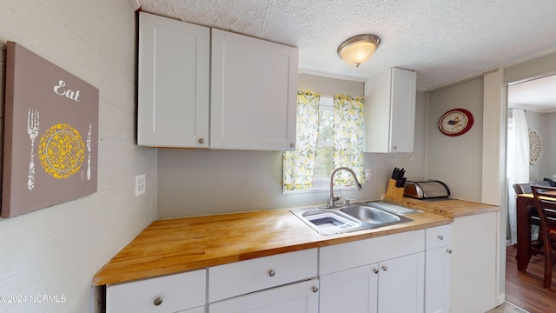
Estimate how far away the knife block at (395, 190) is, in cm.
200.0
